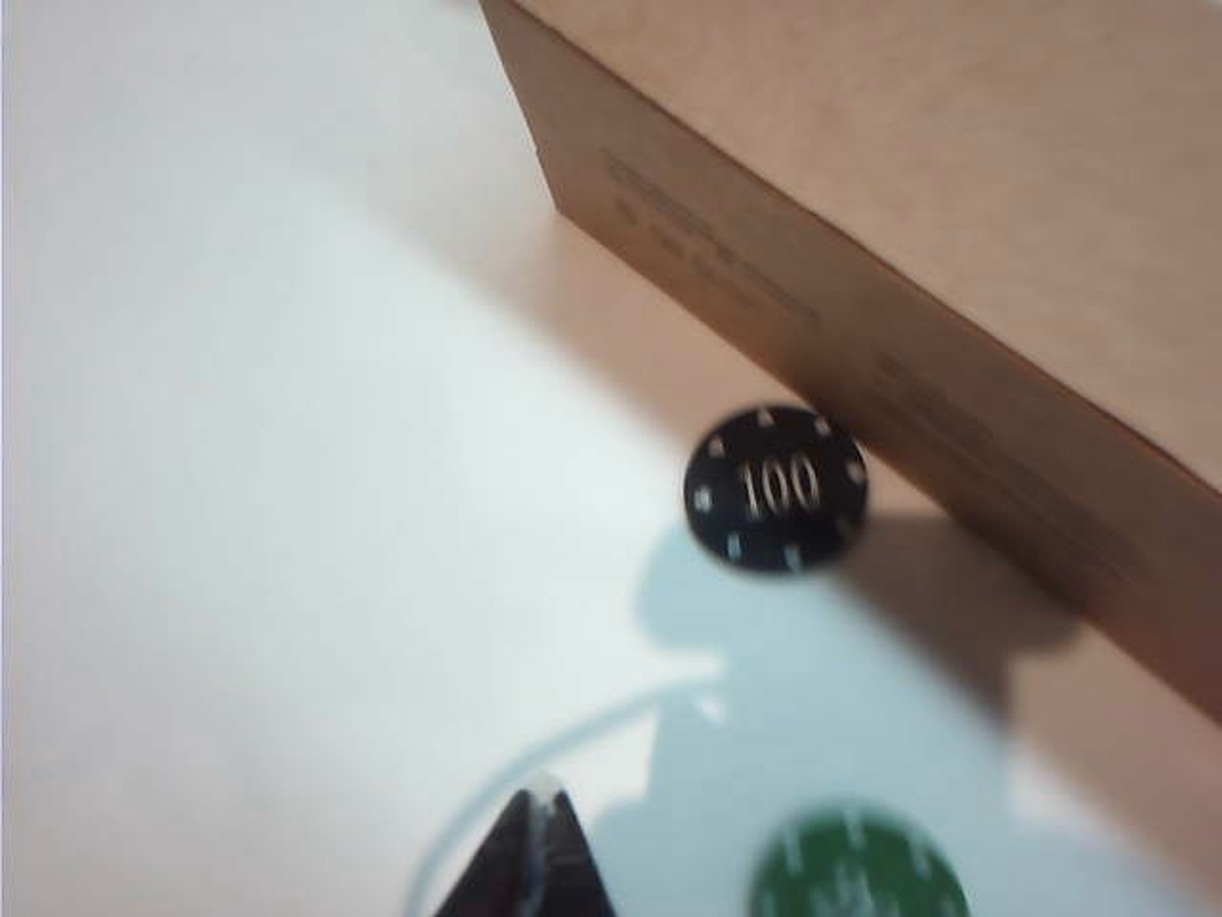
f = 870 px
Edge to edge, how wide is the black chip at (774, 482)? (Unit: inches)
1.5 in wide.

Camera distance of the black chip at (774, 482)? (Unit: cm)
18.6 cm, roughly.

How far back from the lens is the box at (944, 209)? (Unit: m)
0.124 m, roughly.

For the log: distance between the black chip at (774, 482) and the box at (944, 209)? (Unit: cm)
Looks like 7.5 cm.

